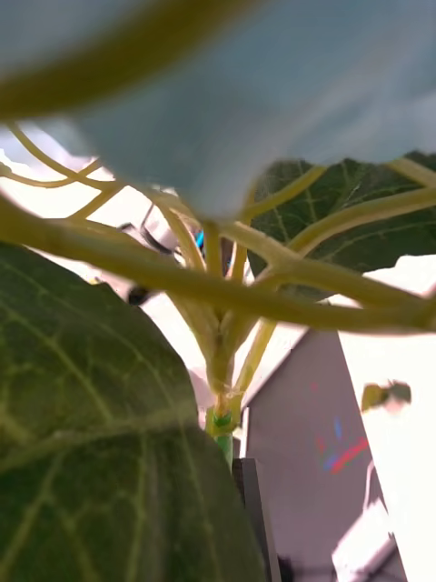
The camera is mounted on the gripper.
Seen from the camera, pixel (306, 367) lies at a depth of 2.67m.
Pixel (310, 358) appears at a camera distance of 2.69m.
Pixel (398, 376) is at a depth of 0.60m.
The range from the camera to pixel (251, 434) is 3.06m.
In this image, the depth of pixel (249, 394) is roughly 3.42m.
